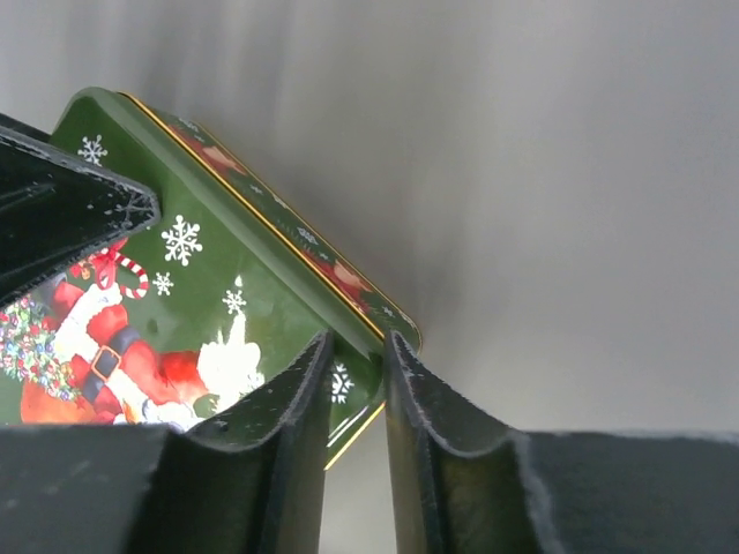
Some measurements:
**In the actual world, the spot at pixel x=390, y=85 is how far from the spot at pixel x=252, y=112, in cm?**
around 6.9 centimeters

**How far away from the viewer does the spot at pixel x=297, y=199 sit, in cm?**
around 21.4 centimeters

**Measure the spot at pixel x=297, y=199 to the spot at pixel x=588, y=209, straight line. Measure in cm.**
around 12.7 centimeters

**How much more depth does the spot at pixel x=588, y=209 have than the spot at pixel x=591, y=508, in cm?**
around 14.8 centimeters

